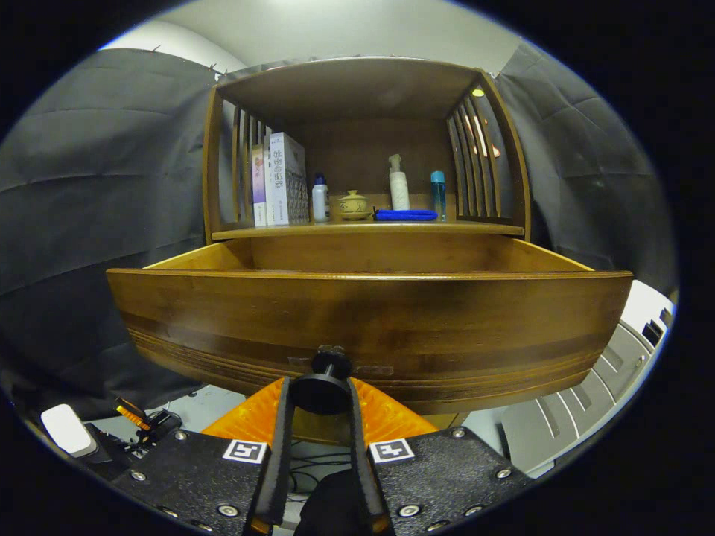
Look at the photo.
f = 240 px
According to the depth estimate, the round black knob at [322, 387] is 12.0 cm from the camera.
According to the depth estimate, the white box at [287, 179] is 48.2 cm from the camera.
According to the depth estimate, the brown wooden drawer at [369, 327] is 15.2 cm from the camera.
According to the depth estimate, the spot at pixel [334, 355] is 15.1 cm from the camera.
